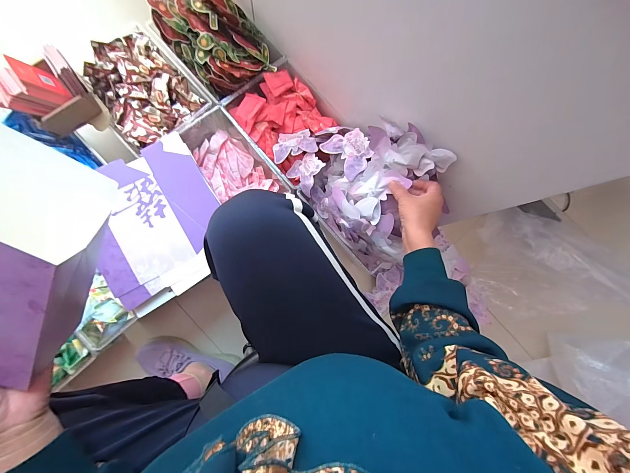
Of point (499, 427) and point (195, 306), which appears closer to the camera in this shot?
point (499, 427)

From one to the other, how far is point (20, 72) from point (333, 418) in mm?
730

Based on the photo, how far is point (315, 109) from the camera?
0.663 metres

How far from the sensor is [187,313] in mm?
691

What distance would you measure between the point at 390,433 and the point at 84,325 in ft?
2.041

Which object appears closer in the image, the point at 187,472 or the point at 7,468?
the point at 187,472

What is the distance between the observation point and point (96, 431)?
321mm

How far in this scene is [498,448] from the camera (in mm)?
156

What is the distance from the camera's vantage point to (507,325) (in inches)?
31.55

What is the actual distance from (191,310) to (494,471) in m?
0.681

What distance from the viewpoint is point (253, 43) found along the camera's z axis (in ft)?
2.097

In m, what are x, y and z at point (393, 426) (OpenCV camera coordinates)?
(0.053, 0.128, 0.185)

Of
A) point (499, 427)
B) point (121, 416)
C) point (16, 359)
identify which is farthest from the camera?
point (121, 416)

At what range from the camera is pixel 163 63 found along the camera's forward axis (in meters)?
0.605

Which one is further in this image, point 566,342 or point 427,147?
point 566,342

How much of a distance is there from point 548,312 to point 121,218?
3.275 ft

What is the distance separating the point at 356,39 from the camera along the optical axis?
70.3cm

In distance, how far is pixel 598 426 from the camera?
7.29 inches

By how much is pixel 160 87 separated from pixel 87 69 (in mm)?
134

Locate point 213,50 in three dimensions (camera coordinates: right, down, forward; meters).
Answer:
(-0.223, -0.409, 0.605)

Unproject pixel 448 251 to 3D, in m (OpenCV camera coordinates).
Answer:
(0.368, 0.043, 0.761)

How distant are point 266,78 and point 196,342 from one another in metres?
0.642

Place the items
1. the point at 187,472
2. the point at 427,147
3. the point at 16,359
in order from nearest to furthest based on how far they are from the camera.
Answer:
the point at 187,472
the point at 16,359
the point at 427,147
